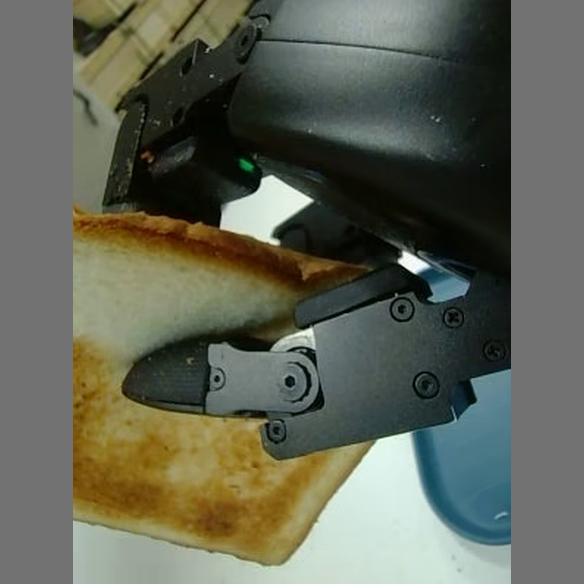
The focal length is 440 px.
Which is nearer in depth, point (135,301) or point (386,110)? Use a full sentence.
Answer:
In the comparison between point (135,301) and point (386,110), the closer to the camera is point (386,110).
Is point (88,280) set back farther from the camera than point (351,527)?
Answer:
No
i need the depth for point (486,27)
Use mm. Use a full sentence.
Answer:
The range from the camera to point (486,27) is 54 mm.
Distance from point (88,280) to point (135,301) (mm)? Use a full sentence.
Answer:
distance from point (135,301) to point (88,280) is roughly 10 mm
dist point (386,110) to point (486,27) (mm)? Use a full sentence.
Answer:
Between point (386,110) and point (486,27), the distance is 16 mm.
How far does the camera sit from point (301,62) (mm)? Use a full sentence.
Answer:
In this image, the depth of point (301,62) is roughly 69 mm.
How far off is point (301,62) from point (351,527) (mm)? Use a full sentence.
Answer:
The actual distance between point (351,527) and point (301,62) is close to 257 mm.
